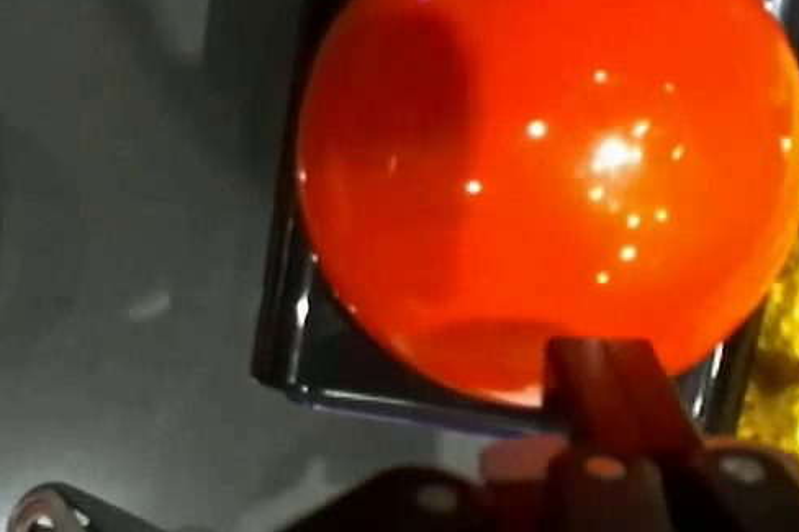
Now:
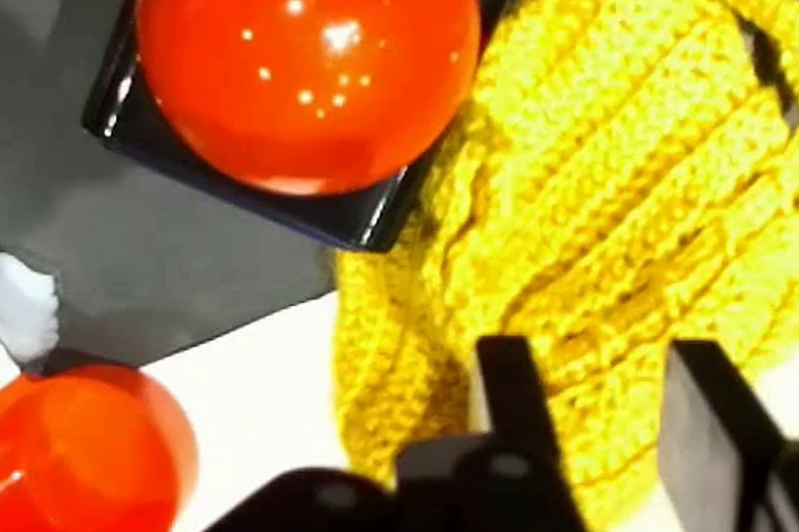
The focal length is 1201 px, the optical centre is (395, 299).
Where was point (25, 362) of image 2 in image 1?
out of view
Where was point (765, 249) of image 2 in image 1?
out of view
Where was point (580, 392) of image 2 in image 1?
out of view
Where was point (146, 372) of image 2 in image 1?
out of view
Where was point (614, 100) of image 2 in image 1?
out of view
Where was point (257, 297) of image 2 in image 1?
out of view
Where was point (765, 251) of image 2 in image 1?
out of view
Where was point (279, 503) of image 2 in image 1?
on the gripper
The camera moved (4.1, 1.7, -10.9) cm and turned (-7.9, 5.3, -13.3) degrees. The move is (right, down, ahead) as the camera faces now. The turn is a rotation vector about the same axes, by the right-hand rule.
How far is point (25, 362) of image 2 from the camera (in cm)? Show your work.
In image 1: out of view, so can't triangulate
Depth by eye ~ 43.8 cm
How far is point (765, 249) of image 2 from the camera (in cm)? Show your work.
In image 1: out of view, so can't triangulate
Depth by eye ~ 37.0 cm
